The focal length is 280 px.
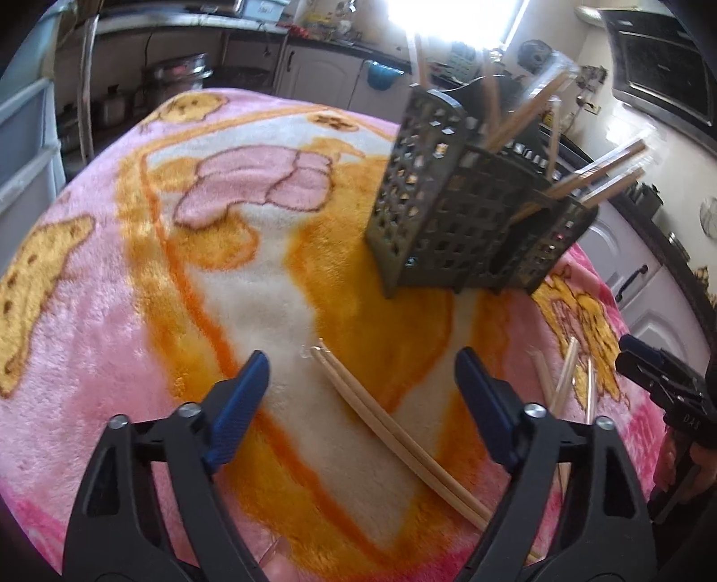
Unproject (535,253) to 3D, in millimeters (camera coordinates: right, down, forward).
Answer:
(148, -27, 195)

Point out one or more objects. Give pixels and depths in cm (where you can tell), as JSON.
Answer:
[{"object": "pink bear blanket", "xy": [89, 340]}, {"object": "dark green perforated utensil basket", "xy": [470, 228], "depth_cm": 15.7}]

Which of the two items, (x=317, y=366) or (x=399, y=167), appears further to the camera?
(x=399, y=167)

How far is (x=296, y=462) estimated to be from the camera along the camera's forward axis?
98 mm

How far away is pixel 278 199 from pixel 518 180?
0.584ft

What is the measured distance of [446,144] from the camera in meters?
0.121

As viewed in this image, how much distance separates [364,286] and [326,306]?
1.25 inches

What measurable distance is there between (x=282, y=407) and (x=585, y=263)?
1.770ft

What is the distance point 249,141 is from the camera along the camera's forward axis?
27.8 centimetres

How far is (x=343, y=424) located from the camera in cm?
11.7

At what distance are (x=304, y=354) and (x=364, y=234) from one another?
0.375 ft

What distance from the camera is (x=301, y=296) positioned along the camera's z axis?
15.8cm

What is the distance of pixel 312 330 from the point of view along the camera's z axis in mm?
145

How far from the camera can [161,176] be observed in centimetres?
19.3

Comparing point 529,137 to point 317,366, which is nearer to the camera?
point 317,366

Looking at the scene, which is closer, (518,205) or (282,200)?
(518,205)

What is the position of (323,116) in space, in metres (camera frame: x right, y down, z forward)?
(-0.060, -0.298, 0.420)

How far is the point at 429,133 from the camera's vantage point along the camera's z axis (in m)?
0.133
